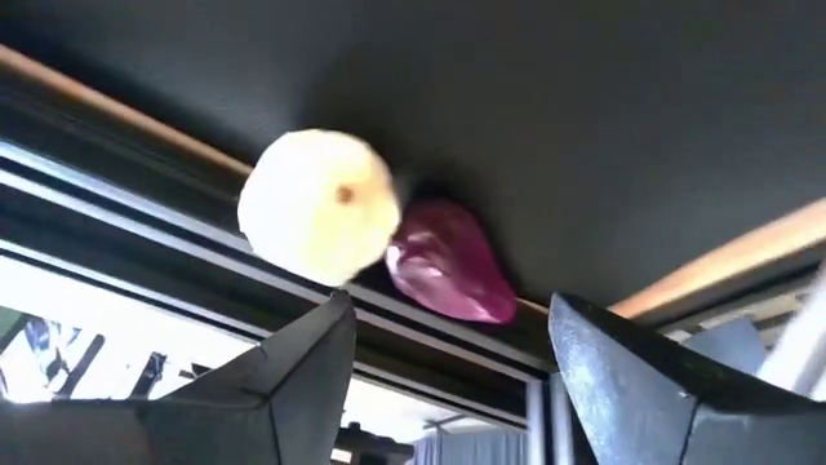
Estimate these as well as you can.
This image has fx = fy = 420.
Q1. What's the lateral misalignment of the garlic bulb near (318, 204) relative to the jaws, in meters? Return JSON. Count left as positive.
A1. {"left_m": 0.034}

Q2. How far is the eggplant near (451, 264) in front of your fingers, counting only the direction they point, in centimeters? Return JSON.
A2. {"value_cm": 1.9}

